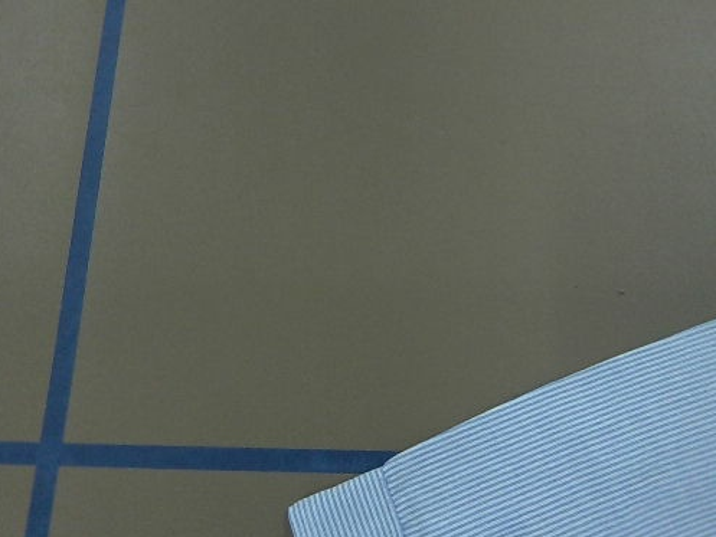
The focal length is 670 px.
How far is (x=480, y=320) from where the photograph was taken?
0.309 m

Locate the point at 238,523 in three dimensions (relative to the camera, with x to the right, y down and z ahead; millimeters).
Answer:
(-51, 108, 287)

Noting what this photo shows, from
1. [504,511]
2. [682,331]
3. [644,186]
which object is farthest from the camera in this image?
[644,186]

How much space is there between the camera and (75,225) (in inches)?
12.85

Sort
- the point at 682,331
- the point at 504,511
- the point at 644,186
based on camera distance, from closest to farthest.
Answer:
the point at 504,511 < the point at 682,331 < the point at 644,186

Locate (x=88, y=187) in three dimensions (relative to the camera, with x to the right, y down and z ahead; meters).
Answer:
(-0.131, -0.039, 0.331)

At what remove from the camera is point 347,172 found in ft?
1.084

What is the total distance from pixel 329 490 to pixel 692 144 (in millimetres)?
243

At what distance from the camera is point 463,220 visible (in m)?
0.322

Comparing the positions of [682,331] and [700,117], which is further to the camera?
[700,117]

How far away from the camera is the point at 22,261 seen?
1.055 ft

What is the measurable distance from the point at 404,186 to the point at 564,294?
0.092 metres

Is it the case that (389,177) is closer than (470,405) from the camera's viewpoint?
No

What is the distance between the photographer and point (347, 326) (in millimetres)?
310

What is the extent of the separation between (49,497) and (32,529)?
14 millimetres

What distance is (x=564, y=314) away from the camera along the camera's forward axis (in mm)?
309

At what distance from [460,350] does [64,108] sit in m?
0.231

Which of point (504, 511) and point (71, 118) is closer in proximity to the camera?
point (504, 511)

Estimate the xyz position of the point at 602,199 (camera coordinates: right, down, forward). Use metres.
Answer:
(0.120, -0.034, 0.324)

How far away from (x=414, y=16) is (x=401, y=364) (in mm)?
184

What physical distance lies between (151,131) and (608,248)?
23.1 centimetres

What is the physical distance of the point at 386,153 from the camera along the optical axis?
33.3 cm

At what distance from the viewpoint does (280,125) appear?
0.338 meters
